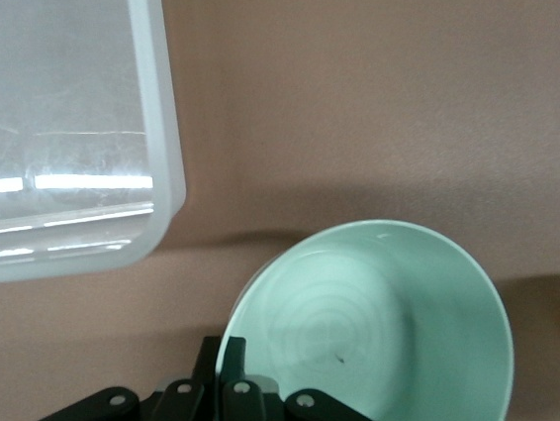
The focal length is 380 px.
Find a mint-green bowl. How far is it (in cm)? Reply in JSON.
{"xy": [376, 314], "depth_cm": 17.8}
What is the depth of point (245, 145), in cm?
18.2
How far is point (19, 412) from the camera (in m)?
0.187
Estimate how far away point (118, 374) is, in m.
0.187
